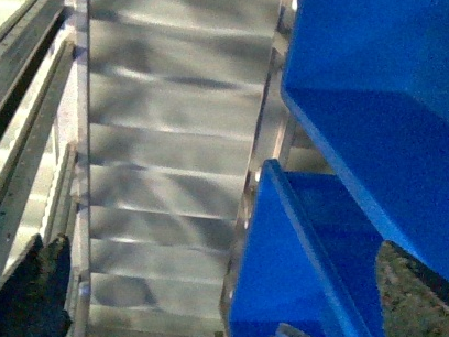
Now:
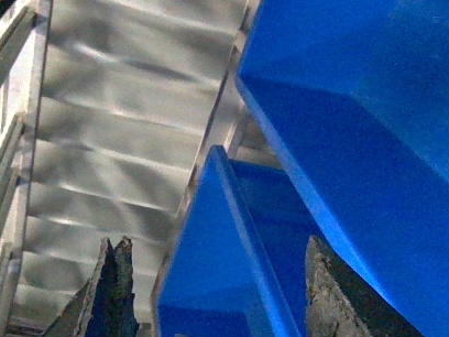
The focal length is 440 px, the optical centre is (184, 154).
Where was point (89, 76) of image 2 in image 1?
[132, 97]
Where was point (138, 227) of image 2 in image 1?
[198, 238]
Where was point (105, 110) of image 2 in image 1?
[152, 128]
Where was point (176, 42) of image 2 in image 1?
[214, 52]
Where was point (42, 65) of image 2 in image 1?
[86, 94]
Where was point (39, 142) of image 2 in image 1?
[92, 168]
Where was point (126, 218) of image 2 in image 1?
[185, 231]
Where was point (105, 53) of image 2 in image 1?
[144, 73]
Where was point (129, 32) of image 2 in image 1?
[165, 49]
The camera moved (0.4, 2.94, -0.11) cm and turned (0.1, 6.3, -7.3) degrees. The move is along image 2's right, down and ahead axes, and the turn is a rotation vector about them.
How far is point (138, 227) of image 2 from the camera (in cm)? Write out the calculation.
Same point in image 1: (198, 238)
Lens distortion: small
Without the rotation = (198, 238) rotated by (-0.1, -6.3, 7.3) degrees = (139, 237)
Disparity in y = 237 - 227 = 10 px
Pixels from centre = 237 - 154 = 83 px
Depth = (focal length · move down - pixels from centre · move ahead) / disparity = (440 · 2.94 - 83 · (-0.11)) / 10 = (1293.6 - (-9.13)) / 10 = 1302.73 / 10 = 130.3 cm
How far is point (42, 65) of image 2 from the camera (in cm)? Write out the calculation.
Same point in image 1: (86, 94)
Lens distortion: small
Without the rotation = (86, 94) rotated by (-0.1, -6.3, 7.3) degrees = (43, 78)
Disparity in y = 78 - 65 = 13 px
Pixels from centre = 78 - 154 = -76 px
Depth = (focal length · move down - pixels from centre · move ahead) / disparity = (440 · 2.94 - (-76) · (-0.11)) / 13 = (1293.6 - 8.36) / 13 = 1285.24 / 13 = 98.9 cm
